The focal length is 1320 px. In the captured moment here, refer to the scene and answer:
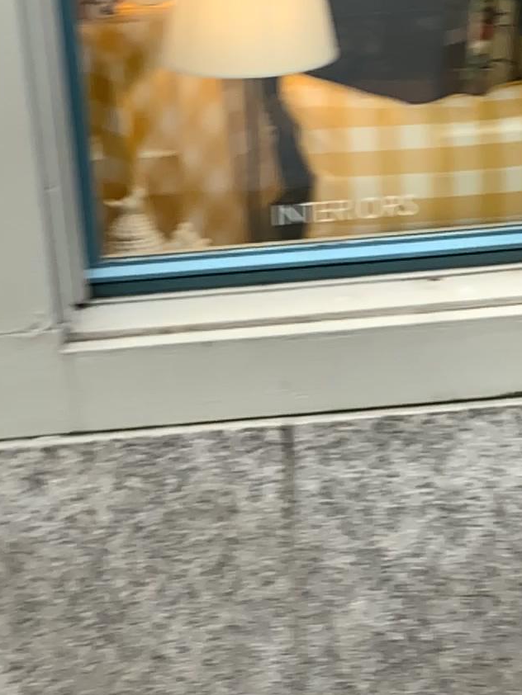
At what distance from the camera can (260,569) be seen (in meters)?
2.11

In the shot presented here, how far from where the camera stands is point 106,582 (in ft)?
6.86

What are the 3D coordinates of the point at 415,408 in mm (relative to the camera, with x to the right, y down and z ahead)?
(240, 95, 2053)

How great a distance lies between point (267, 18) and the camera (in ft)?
6.84

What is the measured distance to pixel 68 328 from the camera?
6.50 ft

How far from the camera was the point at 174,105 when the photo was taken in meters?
2.27

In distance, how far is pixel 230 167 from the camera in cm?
238

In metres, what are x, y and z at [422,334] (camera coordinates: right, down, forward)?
(0.25, -0.02, 2.03)

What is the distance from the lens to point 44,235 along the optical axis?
6.26ft

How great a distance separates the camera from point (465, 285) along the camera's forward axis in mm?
2105

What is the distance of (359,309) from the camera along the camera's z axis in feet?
6.74
